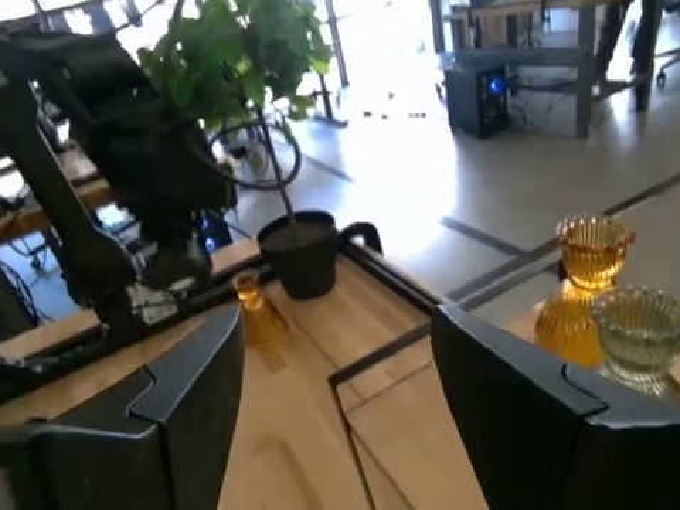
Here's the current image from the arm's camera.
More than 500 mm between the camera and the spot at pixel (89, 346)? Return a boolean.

True

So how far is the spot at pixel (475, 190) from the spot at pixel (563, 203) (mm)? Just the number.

507

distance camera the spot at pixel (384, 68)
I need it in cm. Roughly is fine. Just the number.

505

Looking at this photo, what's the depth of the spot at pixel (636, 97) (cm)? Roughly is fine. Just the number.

334

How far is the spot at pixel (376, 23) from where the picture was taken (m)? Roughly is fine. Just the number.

4.88

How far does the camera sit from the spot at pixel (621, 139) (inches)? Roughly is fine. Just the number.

117

